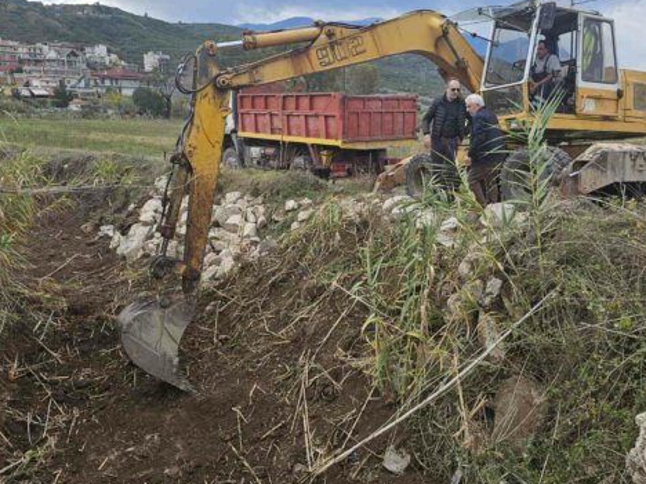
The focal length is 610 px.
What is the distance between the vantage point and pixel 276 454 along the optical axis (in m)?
3.60

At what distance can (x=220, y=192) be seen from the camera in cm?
865

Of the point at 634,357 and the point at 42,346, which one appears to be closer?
the point at 634,357

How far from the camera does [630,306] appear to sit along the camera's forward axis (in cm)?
312

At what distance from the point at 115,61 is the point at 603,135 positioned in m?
79.8

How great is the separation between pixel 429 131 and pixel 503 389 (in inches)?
171

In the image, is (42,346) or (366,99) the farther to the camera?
(366,99)

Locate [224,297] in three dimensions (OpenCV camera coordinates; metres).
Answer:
(-0.87, 0.48, 5.44)

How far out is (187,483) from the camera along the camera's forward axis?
347 centimetres

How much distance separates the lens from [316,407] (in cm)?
380

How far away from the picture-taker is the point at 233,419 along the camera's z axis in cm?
392

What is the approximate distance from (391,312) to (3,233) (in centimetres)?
271

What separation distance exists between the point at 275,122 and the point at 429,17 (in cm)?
531

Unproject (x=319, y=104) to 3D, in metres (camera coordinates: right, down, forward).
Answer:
(-0.06, -2.34, 10.34)

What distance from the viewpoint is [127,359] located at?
15.1 ft

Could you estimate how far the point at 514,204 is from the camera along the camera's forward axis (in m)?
3.70

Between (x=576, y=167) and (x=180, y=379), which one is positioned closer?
(x=180, y=379)

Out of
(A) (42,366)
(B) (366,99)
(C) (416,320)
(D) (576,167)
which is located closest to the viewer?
(C) (416,320)

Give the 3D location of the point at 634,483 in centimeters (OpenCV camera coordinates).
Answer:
(127, 98, 247)

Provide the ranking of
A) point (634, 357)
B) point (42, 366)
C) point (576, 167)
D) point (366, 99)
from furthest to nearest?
point (366, 99), point (576, 167), point (42, 366), point (634, 357)

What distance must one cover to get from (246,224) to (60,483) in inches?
154

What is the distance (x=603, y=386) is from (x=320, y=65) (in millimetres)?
3526

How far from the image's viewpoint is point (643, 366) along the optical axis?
9.63 ft
